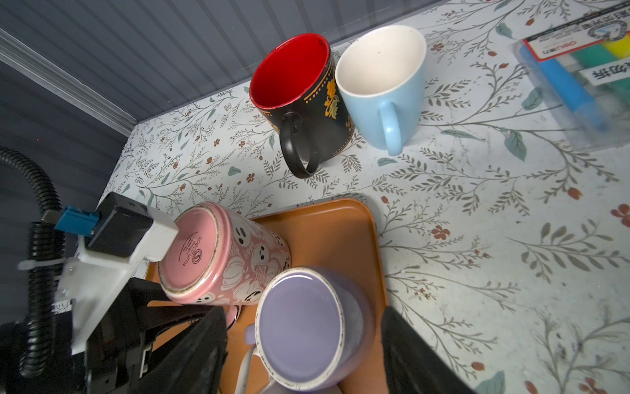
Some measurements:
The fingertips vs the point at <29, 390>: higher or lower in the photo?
Higher.

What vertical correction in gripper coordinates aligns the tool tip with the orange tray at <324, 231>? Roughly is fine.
Down: 8 cm.

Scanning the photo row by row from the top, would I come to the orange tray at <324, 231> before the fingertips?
Yes.

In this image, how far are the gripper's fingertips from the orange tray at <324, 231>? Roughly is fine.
18 cm.

